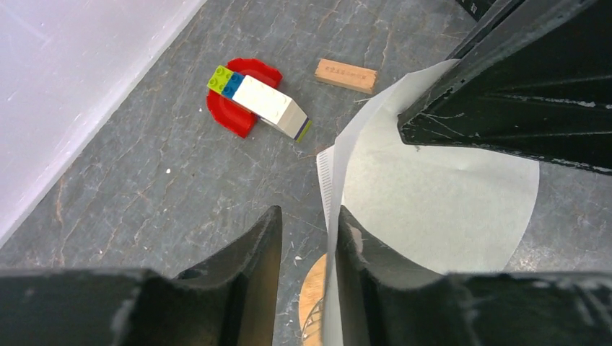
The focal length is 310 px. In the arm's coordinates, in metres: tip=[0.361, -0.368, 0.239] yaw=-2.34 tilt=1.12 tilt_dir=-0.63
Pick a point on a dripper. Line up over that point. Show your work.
Dripper: pixel (312, 288)
Where the gripper would land: (363, 230)
Gap right in the image ≈ -0.035 m
Gap up in the image ≈ -0.052 m
Image right, in the arm's axes = (cos(yaw), sin(yaw)) = (cos(-2.34), sin(-2.34)) = (-0.696, -0.718)
Image up, in the arm's axes = (-sin(yaw), cos(yaw)) = (0.718, -0.696)
Move = gap right · image right + gap up · image up = -0.035 · (-0.696, -0.718) + (-0.052) · (0.718, -0.696) = (-0.013, 0.061) m
Target = tip + move = (0.361, -0.368) + (-0.013, 0.061) = (0.348, -0.307) m
Length of the move = √((-0.013)² + 0.061²) = 0.062 m
Lined up before the move (within 0.02 m)? 0.062 ≥ 0.02, so no
